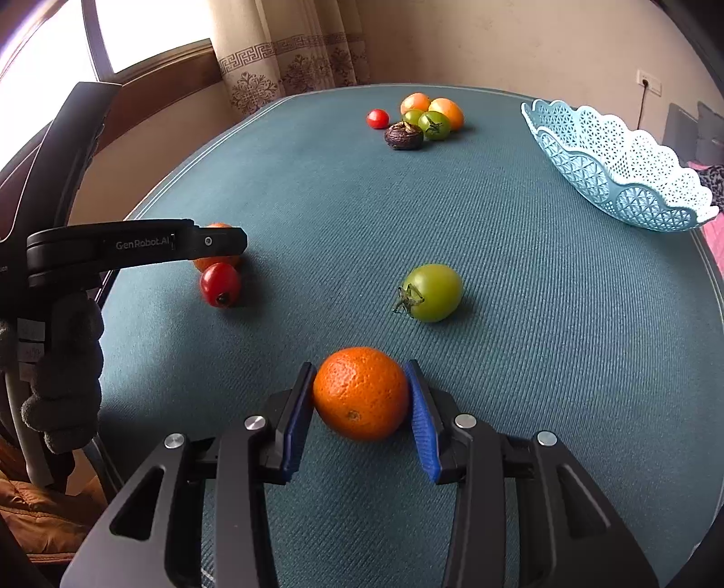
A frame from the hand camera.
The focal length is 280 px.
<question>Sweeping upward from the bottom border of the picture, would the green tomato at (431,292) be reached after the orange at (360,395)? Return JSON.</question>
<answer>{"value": "yes"}</answer>
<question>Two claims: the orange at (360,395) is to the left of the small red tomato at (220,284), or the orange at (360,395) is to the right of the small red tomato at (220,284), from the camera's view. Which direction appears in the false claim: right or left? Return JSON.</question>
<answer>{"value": "left"}</answer>
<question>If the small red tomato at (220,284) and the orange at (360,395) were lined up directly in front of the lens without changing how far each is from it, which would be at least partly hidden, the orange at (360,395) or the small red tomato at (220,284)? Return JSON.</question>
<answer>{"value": "the small red tomato"}</answer>
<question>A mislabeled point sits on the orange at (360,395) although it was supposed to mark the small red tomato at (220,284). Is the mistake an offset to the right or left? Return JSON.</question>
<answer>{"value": "right"}</answer>
